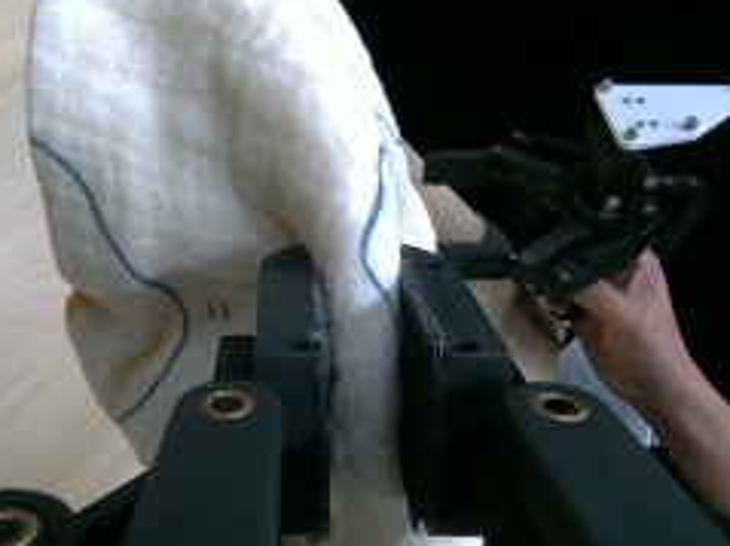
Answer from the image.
### What's the z-distance of the cloth located at (181, 138) from the camera? Roughly is fine. Say it as you would aloud.
Ten centimetres.

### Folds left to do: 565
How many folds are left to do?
565 folds

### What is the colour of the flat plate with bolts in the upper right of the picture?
The flat plate is white.

### Is the separation between the spot at (578, 199) and the camera under 21 centimetres? Write 1 for yes and 0 for no.
0

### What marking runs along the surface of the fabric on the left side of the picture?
Thin, wavy blue lines

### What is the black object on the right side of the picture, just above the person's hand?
It is a mechanical gripper.

